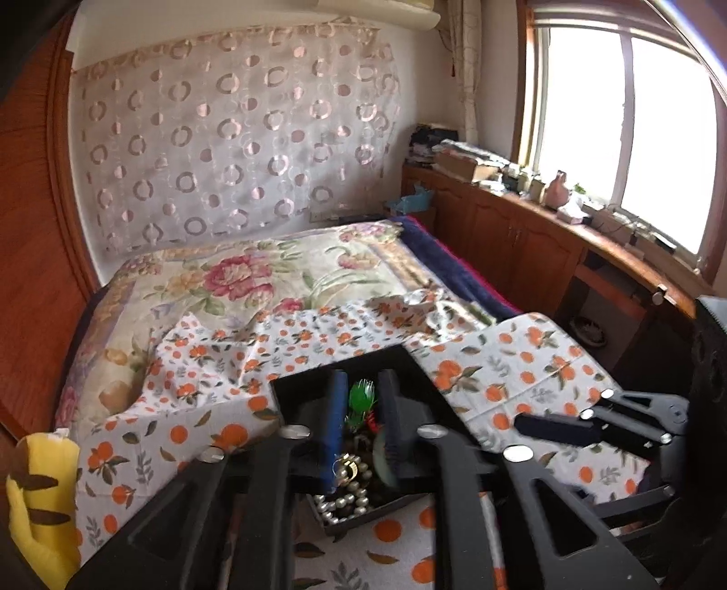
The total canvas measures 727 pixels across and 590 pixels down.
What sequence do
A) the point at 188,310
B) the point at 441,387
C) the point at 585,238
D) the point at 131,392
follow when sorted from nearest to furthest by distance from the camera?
the point at 441,387, the point at 131,392, the point at 188,310, the point at 585,238

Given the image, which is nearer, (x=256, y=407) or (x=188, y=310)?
(x=256, y=407)

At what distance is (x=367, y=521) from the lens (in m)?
0.168

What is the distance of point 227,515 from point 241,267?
41.57 inches

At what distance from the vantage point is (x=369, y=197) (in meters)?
2.017

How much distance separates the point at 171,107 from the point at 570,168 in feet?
8.309

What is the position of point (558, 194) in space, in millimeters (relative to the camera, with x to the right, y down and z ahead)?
(1049, -614, 1139)

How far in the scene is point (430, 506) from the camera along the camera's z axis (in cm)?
18.2

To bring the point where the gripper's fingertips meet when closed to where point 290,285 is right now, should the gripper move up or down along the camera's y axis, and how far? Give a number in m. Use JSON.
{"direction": "up", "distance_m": 0.115}

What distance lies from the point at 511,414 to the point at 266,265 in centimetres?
96.1

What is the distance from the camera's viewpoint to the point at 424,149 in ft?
5.929

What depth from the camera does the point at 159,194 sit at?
4.474 feet

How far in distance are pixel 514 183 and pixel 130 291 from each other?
209.5 centimetres

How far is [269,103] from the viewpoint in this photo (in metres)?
1.356

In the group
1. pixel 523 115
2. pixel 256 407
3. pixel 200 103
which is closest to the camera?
pixel 256 407

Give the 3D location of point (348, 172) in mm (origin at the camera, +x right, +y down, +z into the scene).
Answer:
(-104, -986, 1850)

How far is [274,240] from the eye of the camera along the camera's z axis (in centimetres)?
118.6

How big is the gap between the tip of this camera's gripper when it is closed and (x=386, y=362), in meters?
0.126

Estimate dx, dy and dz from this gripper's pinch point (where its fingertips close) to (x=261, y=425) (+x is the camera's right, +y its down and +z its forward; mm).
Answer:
(-98, 76, 109)

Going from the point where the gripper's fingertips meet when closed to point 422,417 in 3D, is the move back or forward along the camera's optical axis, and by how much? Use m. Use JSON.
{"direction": "back", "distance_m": 0.042}

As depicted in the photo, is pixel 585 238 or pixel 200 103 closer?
pixel 585 238

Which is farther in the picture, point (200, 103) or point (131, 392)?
point (200, 103)

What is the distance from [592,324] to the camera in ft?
4.050

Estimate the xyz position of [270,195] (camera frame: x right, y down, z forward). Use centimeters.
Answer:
(-63.9, -78.4, 174.7)

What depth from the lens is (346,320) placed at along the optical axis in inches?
30.70

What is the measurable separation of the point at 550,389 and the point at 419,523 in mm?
225

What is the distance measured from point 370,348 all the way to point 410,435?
2.021ft
